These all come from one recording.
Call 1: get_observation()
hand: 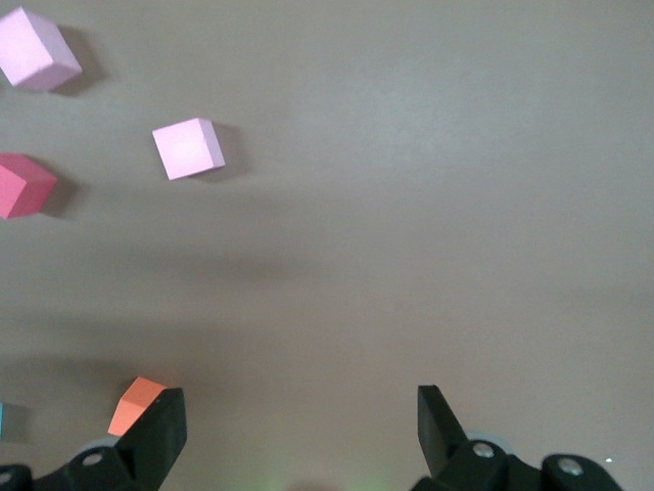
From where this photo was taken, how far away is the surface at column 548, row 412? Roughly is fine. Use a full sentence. Seen from the camera, the surface at column 548, row 412 lies at a depth of 638 mm.
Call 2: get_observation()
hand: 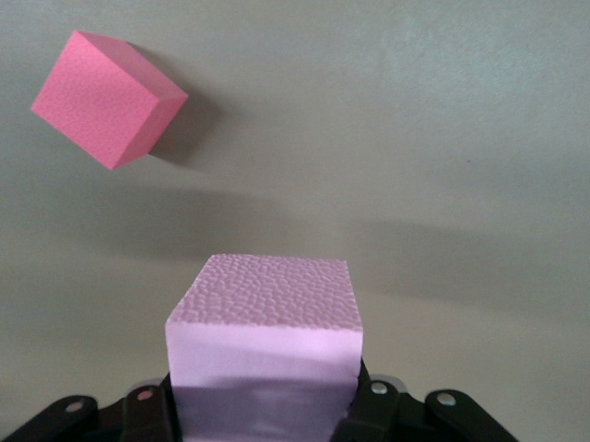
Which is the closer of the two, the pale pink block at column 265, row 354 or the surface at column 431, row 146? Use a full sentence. Of the pale pink block at column 265, row 354 and the surface at column 431, row 146, the shallower in depth is the pale pink block at column 265, row 354.
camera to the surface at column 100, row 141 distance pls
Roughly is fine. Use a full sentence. The range from the camera to the surface at column 100, row 141 is 226 mm.
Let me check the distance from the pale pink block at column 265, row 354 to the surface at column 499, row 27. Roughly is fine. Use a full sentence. The Euclidean distance from the pale pink block at column 265, row 354 to the surface at column 499, row 27 measures 273 mm.
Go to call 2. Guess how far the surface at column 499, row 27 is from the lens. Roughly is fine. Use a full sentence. Seen from the camera, the surface at column 499, row 27 lies at a depth of 249 mm.
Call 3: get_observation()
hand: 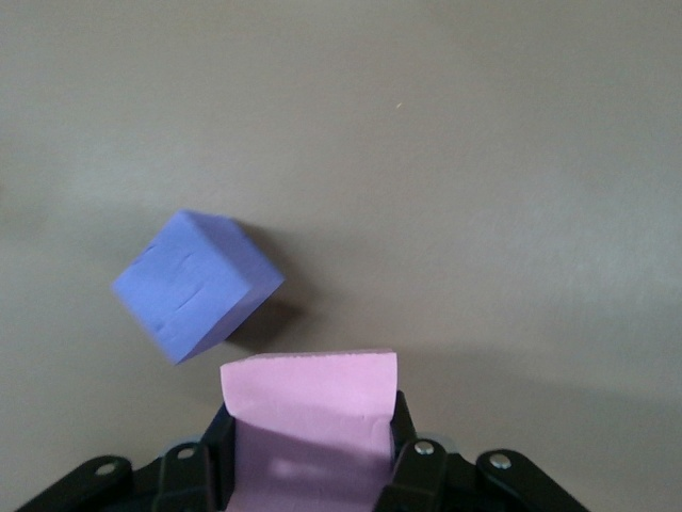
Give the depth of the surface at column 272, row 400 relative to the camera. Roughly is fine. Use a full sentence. The estimated depth of the surface at column 272, row 400 from the camera is 133 mm.
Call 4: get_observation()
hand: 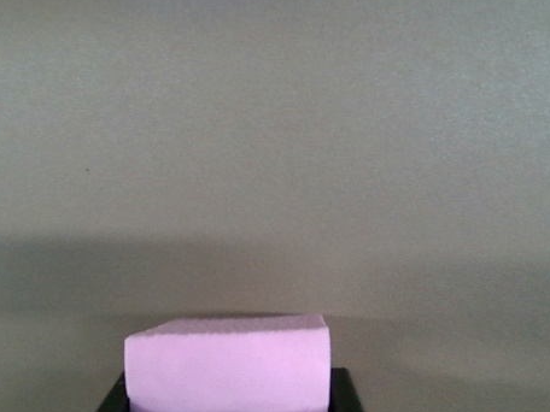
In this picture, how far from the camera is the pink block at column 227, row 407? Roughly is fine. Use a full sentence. The camera sees the pink block at column 227, row 407 at a depth of 122 mm.
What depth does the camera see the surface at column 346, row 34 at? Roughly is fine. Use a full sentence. The distance between the lens and the surface at column 346, row 34 is 179 mm.
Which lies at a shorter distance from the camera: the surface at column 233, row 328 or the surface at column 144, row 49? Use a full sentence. Between the surface at column 233, row 328 and the surface at column 144, row 49, the one more in the foreground is the surface at column 233, row 328.
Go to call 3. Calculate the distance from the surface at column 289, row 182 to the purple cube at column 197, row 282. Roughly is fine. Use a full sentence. In the real scene, the surface at column 289, row 182 and the purple cube at column 197, row 282 are separated by 94 mm, point to point.
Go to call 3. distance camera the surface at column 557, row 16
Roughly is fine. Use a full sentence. The surface at column 557, row 16 appears at a camera distance of 242 mm.
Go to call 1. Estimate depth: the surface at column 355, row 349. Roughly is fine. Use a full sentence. The surface at column 355, row 349 sits 612 mm from the camera.
